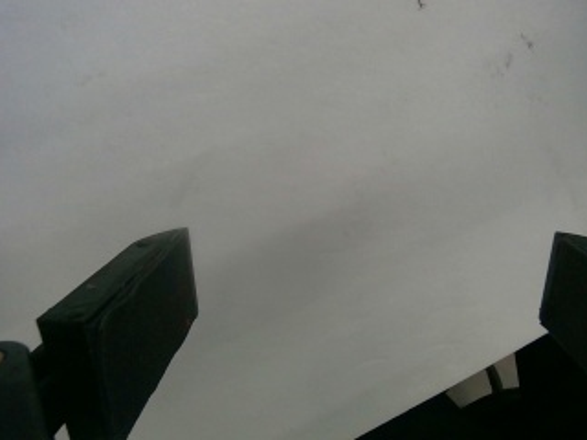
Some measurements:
Measured in 3D, the distance from pixel (408, 356) to pixel (503, 59) is 14 cm.
The direct distance between pixel (391, 24) and pixel (54, 143) works out to 14 cm.
The distance between the lens and pixel (54, 143) is 15 cm.
The image puts pixel (391, 24) at a depth of 16 cm.
The distance from pixel (180, 387) to pixel (279, 323) is 4 cm.
The camera is separated from pixel (147, 127) by 15 cm.
The camera is separated from pixel (279, 323) by 16 cm.
